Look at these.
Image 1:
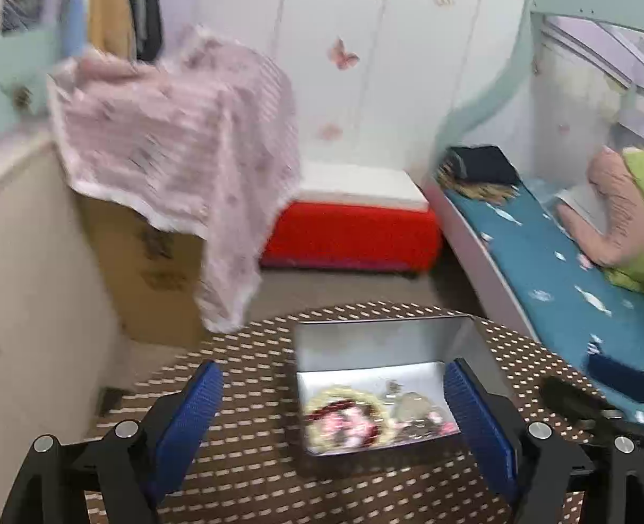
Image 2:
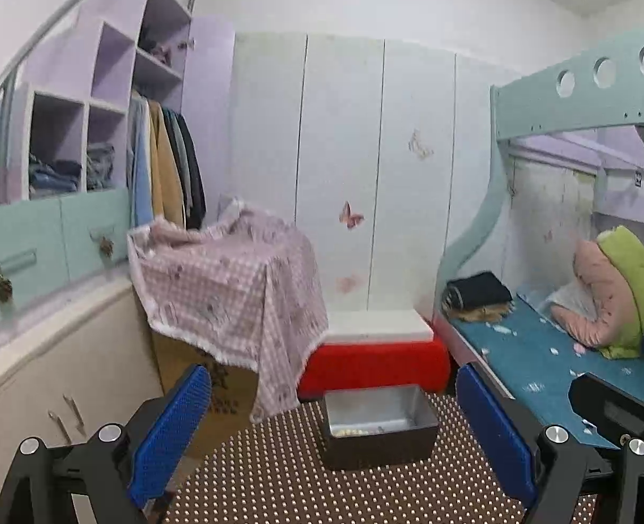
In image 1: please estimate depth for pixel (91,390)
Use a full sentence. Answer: Pixel (91,390) sits 78.5 centimetres from the camera.
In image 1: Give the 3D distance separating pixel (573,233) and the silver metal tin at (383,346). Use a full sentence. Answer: Taking depth into account, pixel (573,233) and the silver metal tin at (383,346) are 142.1 centimetres apart.
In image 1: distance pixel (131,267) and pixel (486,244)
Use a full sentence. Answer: The Euclidean distance from pixel (131,267) to pixel (486,244) measures 114.7 centimetres.
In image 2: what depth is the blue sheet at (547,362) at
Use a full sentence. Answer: Measured from the camera, the blue sheet at (547,362) is 106.3 centimetres away.
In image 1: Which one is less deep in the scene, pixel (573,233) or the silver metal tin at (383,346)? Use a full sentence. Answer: Depth-wise, of pixel (573,233) and the silver metal tin at (383,346), the nearer is the silver metal tin at (383,346).
